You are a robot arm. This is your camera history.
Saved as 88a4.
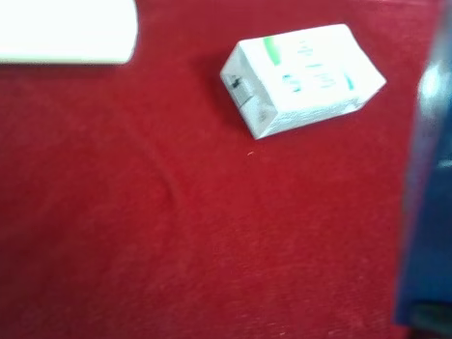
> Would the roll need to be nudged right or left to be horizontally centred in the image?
right
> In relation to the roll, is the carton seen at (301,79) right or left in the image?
right
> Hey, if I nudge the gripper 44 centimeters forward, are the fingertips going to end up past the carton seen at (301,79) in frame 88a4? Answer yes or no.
yes
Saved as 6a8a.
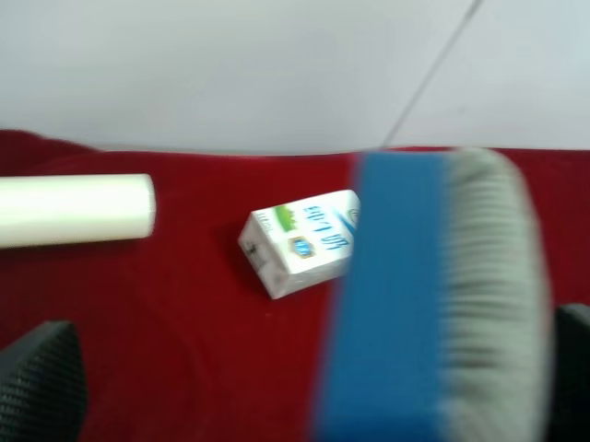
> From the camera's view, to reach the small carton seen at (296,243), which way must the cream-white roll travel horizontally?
right
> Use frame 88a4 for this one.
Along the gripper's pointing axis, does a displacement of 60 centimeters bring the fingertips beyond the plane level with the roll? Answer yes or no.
yes
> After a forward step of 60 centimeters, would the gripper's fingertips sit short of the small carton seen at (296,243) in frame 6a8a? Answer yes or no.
no
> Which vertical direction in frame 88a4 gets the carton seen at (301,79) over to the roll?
up
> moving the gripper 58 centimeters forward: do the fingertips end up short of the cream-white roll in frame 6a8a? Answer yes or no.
no
